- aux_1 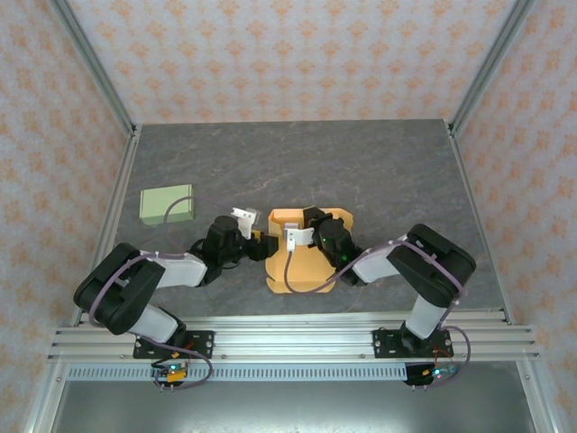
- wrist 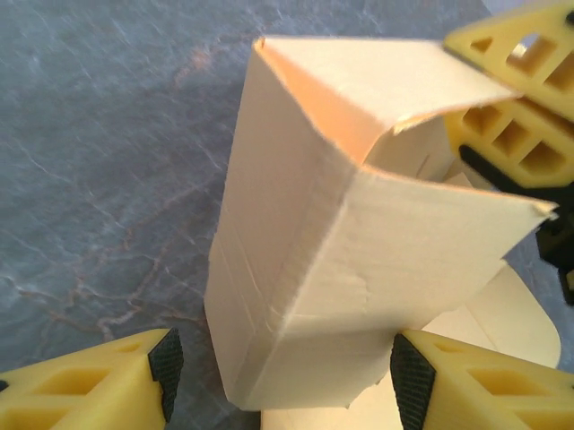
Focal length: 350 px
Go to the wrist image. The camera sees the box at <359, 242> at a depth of 62 mm.
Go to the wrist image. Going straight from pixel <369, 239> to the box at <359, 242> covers 2 mm.
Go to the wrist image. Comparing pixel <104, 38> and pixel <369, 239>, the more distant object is pixel <104, 38>.
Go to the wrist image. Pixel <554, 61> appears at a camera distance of 103 mm.
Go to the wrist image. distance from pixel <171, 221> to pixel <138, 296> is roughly 34 mm
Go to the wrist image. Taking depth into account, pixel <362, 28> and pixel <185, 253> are 275 mm apart.
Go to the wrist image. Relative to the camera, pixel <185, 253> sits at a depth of 148 mm.
